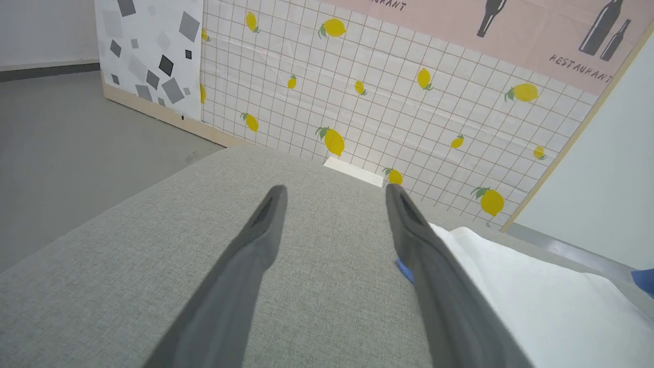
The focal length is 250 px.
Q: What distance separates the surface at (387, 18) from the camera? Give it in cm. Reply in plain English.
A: The estimated depth of the surface at (387, 18) from the camera is 71.2 centimetres.
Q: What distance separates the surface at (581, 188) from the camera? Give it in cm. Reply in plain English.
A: The estimated depth of the surface at (581, 188) from the camera is 89.3 centimetres.
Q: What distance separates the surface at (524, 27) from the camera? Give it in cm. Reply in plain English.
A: The estimated depth of the surface at (524, 27) from the camera is 63.0 centimetres.
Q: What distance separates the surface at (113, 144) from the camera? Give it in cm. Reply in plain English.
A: The estimated depth of the surface at (113, 144) from the camera is 90.9 centimetres.
